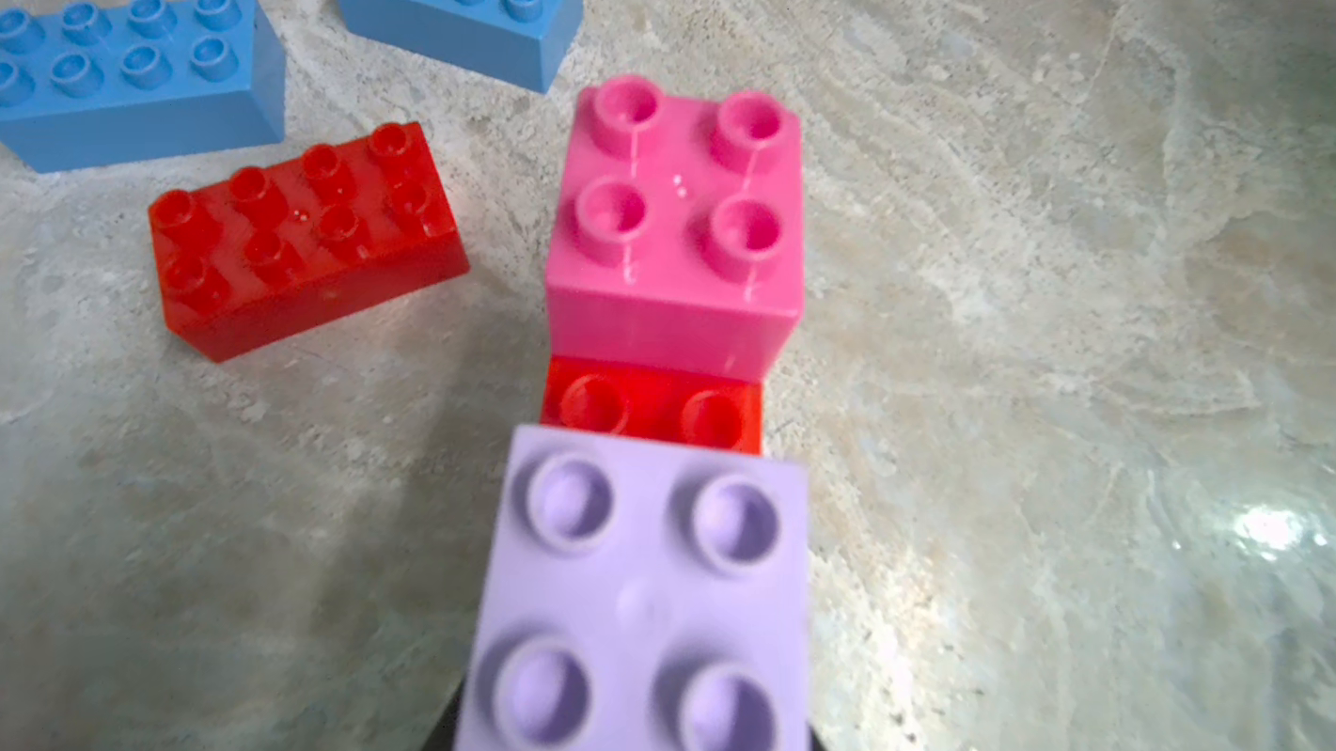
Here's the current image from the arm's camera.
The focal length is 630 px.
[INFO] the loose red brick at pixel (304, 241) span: 6.1 cm
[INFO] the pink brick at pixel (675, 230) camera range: 7.3 cm
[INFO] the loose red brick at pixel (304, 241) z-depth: 14.2 cm
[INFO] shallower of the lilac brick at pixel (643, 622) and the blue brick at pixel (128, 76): the lilac brick
